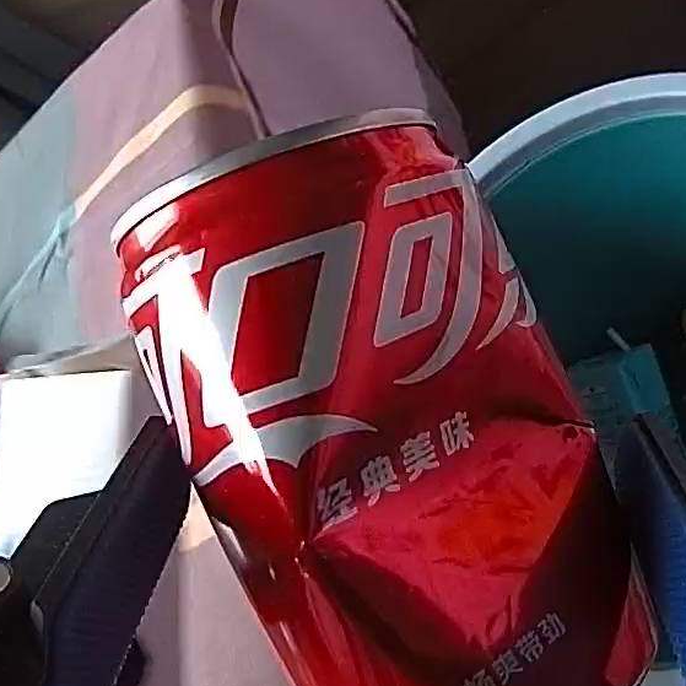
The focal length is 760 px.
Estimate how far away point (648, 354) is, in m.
0.412
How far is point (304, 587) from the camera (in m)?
0.086
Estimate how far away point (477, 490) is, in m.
0.090
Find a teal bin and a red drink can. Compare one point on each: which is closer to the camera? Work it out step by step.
Teal bin: pixel (643, 203), depth ~ 34.9 cm
Red drink can: pixel (350, 363), depth ~ 8.8 cm
Depths: 8.8 < 34.9
Closer: red drink can
